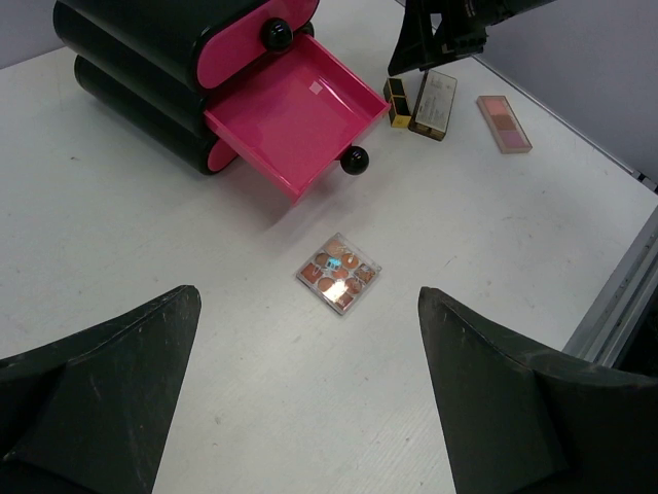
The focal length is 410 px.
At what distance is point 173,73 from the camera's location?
0.34 metres

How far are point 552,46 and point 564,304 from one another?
0.43m

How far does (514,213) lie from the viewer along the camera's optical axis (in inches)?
20.69

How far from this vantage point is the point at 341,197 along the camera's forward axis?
0.49 meters

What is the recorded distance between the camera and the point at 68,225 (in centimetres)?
41.3

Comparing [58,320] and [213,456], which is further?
[58,320]

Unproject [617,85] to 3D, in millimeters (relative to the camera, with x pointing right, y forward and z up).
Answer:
(451, 608, 251)

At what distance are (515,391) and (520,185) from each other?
21.42 inches

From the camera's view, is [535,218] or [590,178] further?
[590,178]

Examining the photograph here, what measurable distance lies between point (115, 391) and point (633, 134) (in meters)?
0.79

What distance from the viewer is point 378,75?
23.77 inches

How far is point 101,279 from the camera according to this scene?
395 millimetres

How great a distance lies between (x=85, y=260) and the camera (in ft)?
1.31

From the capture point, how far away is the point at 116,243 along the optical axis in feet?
1.36

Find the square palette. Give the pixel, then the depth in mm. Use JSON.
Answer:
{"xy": [338, 274], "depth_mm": 438}

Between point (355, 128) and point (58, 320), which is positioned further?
point (355, 128)

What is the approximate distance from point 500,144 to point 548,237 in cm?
15.2

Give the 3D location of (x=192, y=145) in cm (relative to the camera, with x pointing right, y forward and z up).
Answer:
(-13.5, 42.1, 11.0)
